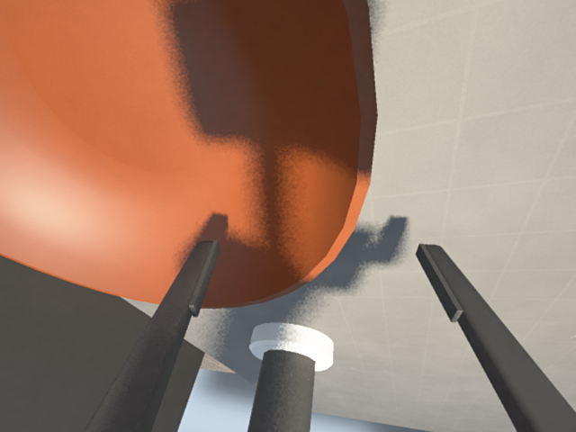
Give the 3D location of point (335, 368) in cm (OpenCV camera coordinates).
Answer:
(6.3, 20.3, 35.1)

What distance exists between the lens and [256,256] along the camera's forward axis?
0.12 meters

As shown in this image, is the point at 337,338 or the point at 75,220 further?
the point at 337,338

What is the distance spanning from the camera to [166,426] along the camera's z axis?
722 mm

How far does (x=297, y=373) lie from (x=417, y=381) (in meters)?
0.18

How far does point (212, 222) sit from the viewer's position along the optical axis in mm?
137

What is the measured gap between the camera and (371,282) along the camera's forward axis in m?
0.18

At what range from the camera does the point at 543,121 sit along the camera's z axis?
8.9cm

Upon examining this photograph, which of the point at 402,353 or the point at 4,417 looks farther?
the point at 4,417

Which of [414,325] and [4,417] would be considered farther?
[4,417]

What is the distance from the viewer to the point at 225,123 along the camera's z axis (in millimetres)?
105

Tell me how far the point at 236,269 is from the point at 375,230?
7.6 cm

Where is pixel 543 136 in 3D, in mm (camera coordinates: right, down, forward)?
(89, -28, 92)

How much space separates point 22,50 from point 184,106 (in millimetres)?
60

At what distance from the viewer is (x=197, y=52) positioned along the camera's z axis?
8.7cm

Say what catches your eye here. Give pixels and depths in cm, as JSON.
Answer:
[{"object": "bowl", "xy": [184, 140], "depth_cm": 11.5}]

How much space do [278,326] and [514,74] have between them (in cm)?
25.0

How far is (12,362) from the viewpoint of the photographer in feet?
1.45
